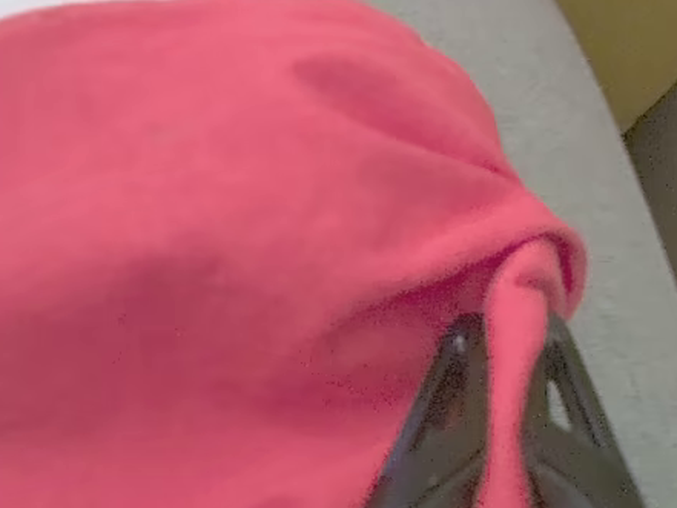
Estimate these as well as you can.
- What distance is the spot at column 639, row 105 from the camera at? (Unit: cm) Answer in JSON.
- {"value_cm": 54.7}
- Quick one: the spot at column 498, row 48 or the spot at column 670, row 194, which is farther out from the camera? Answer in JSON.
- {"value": "spot at column 670, row 194"}
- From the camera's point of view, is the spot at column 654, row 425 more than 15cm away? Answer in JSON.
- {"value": true}
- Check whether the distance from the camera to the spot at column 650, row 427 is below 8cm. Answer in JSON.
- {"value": false}
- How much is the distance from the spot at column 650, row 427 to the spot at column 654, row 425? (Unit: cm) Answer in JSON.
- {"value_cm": 0.2}
